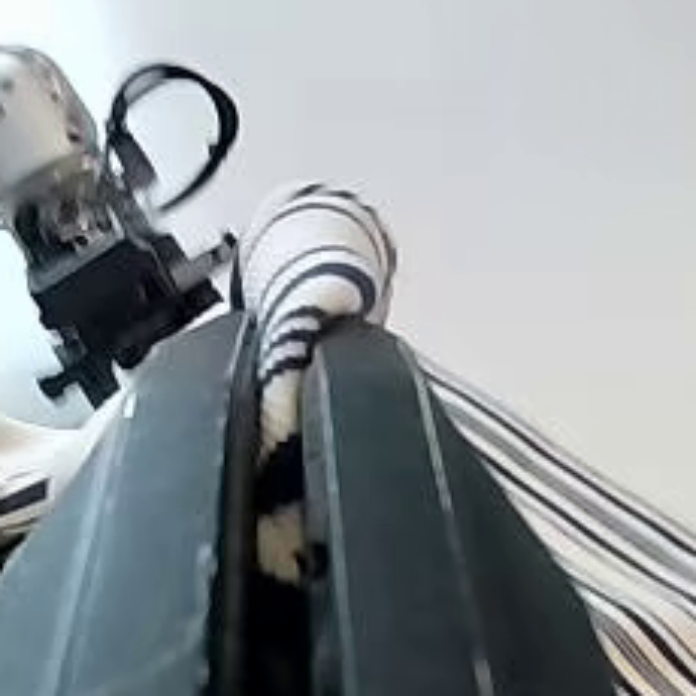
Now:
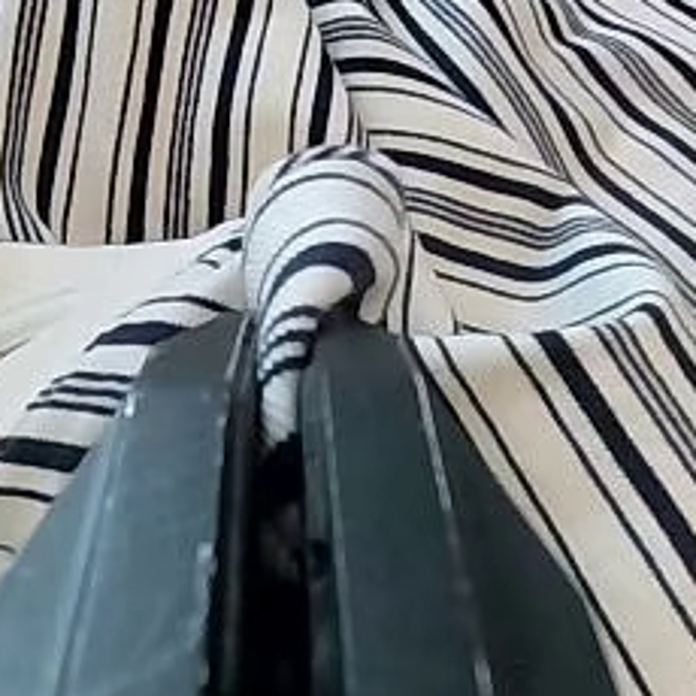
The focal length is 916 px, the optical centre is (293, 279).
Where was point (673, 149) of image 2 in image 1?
hidden
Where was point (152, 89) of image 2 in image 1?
hidden
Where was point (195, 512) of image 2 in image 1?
on the gripper
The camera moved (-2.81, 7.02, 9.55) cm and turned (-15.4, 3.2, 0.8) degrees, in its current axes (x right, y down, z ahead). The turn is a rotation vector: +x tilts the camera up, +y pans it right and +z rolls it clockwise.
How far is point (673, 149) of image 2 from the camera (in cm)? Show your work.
Same point in image 1: hidden, so can't triangulate
Depth ~ 19.6 cm
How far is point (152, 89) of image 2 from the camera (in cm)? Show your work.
Same point in image 1: hidden, so can't triangulate
Depth ~ 19.7 cm
